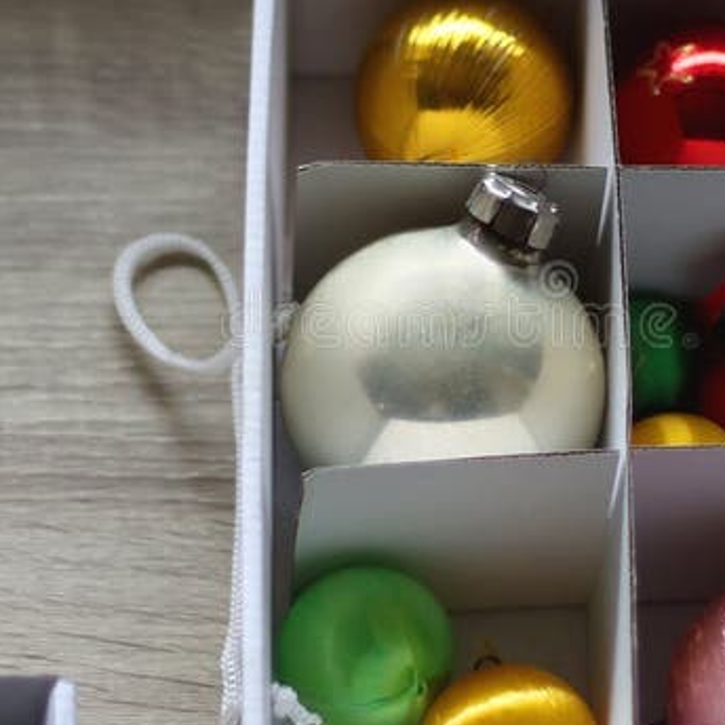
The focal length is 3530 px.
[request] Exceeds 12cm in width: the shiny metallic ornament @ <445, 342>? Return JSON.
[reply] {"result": false}
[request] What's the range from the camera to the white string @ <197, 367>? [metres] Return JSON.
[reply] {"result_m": 0.913}
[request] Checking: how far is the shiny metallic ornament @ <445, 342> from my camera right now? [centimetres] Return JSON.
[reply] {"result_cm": 86.4}
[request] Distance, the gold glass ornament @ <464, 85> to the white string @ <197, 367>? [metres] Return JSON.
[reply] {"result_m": 0.101}
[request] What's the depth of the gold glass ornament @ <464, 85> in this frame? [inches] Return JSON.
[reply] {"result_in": 36.1}
